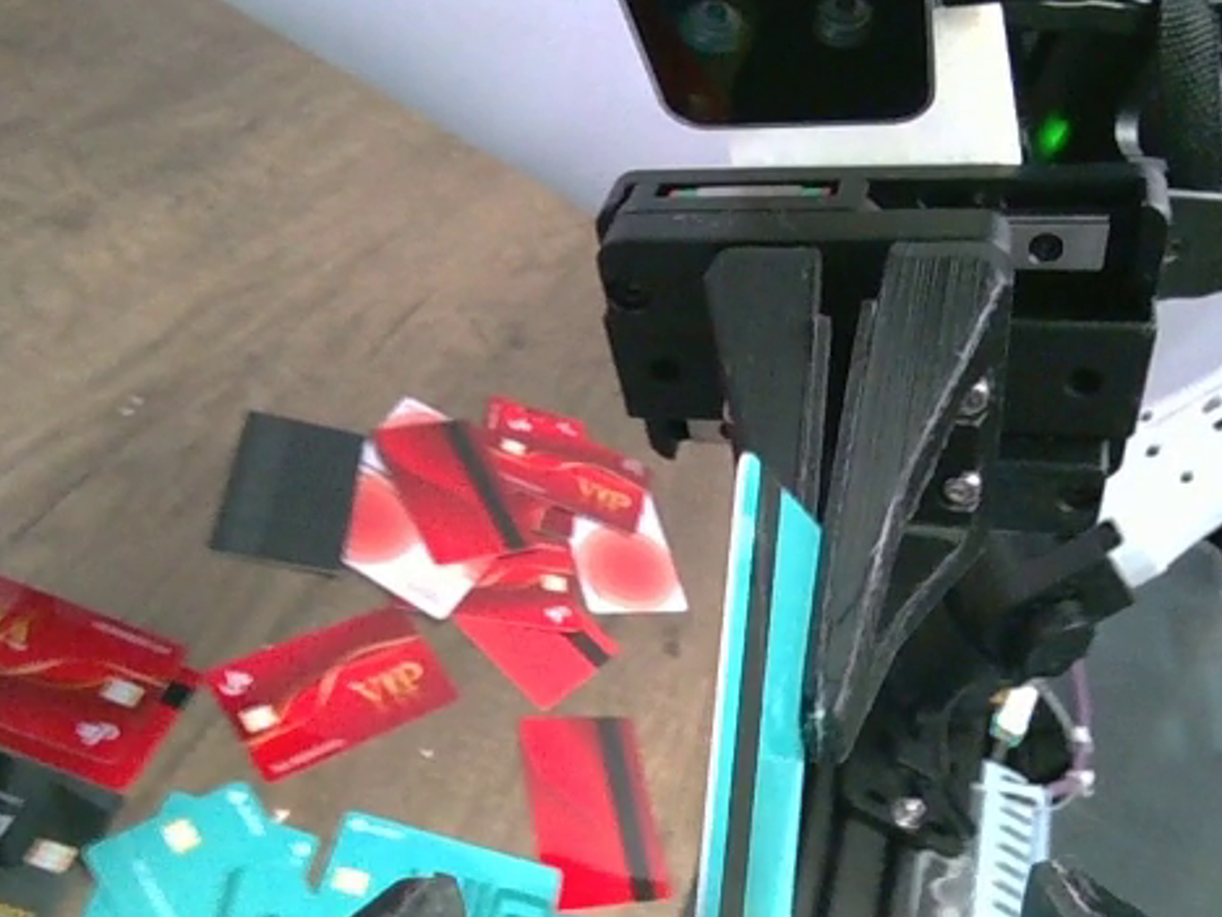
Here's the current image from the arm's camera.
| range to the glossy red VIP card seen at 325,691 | 16in |
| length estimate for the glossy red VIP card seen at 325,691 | 3in |
